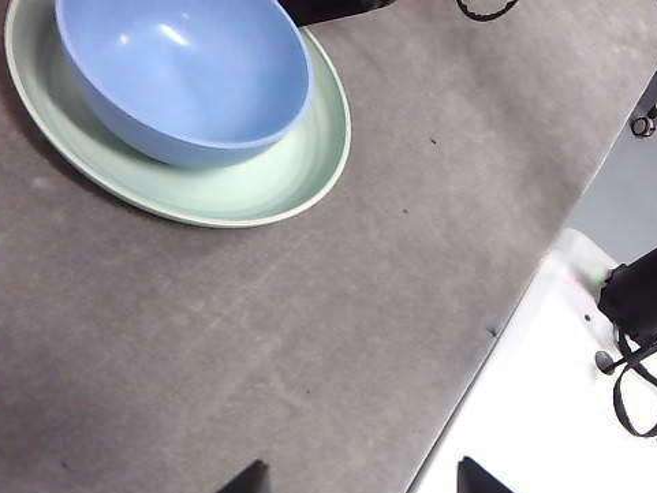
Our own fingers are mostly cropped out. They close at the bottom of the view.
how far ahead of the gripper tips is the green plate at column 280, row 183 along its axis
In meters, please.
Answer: 0.298 meters
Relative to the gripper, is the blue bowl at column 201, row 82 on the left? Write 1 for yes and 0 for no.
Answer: 1
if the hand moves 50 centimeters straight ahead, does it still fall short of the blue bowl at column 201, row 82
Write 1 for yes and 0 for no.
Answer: 0
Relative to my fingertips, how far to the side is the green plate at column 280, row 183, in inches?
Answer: 2.2 inches left
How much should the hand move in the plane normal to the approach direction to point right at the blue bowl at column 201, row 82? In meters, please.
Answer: 0.105 meters left; 0.079 meters up
